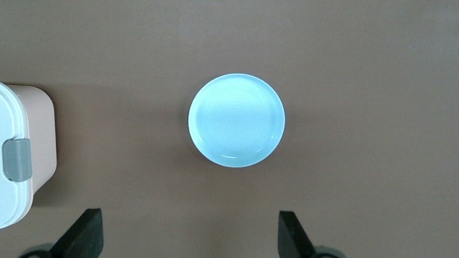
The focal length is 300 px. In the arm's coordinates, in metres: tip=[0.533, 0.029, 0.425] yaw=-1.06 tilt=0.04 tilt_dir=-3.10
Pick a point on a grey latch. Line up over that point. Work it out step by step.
Grey latch: pixel (17, 153)
Spot straight below the gripper: (208, 107)
Gap right in the picture ≈ -0.279 m
Gap up in the picture ≈ -0.044 m
Picture right, in the arm's axes = (cos(yaw), sin(yaw)) = (cos(-1.06), sin(-1.06)) = (0.489, -0.872)
Picture up, in the arm's axes = (-sin(yaw), cos(yaw)) = (0.872, 0.489)
Move = gap right * picture right + gap up * picture up = -0.279 * (0.489, -0.872) + (-0.044) * (0.872, 0.489) = (-0.175, 0.222) m
Goal = tip + move = (0.533, 0.029) + (-0.175, 0.222) = (0.358, 0.251) m
Length of the move = sqrt((-0.175)^2 + 0.222^2) = 0.283 m
Lined up already (within 0.02 m)? 0.283 >= 0.02, so no
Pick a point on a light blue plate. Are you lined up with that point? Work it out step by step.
Light blue plate: pixel (236, 115)
Spot straight below the gripper: (208, 107)
Gap right in the picture ≈ 0.052 m
Gap up in the picture ≈ -0.017 m
Picture right, in the arm's axes = (cos(yaw), sin(yaw)) = (cos(-1.06), sin(-1.06)) = (0.489, -0.872)
Picture up, in the arm's axes = (-sin(yaw), cos(yaw)) = (0.872, 0.489)
Move = gap right * picture right + gap up * picture up = 0.052 * (0.489, -0.872) + (-0.017) * (0.872, 0.489) = (0.011, -0.054) m
Goal = tip + move = (0.533, 0.029) + (0.011, -0.054) = (0.544, -0.025) m
Length of the move = sqrt(0.011^2 + (-0.054)^2) = 0.055 m
Lined up (within 0.02 m)? 0.055 >= 0.02, so no
